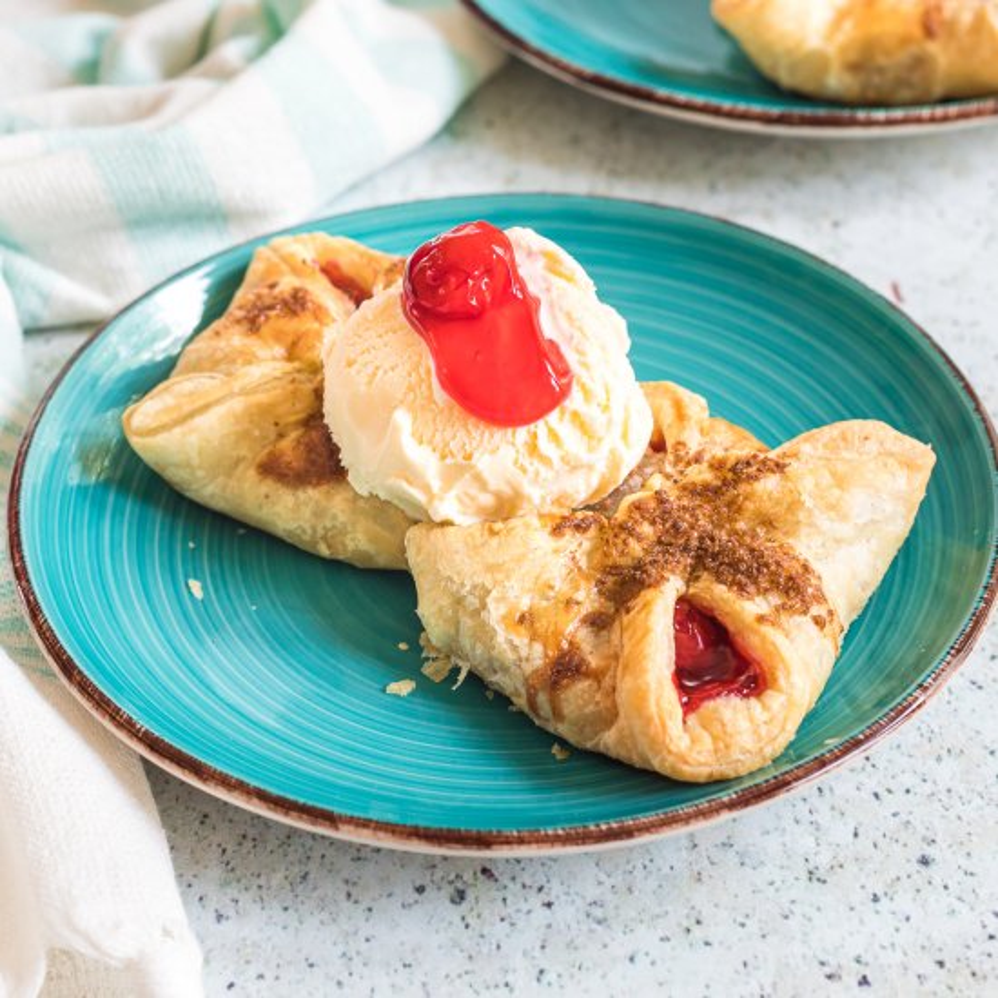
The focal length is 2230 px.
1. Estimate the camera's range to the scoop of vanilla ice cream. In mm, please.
448 millimetres
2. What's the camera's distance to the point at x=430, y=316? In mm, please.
446 millimetres
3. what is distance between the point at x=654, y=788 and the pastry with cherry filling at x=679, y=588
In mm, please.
39 millimetres
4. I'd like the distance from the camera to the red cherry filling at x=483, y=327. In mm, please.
443 millimetres
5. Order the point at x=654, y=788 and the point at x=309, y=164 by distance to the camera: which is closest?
The point at x=654, y=788
